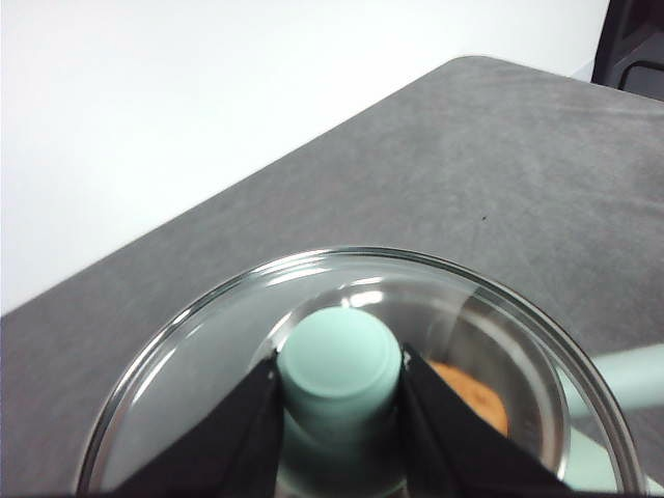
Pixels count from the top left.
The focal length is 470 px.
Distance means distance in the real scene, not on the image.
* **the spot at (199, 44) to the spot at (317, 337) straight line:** 48.1 cm
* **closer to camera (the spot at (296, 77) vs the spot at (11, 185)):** The spot at (11, 185)
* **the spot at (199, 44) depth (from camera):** 50.3 cm
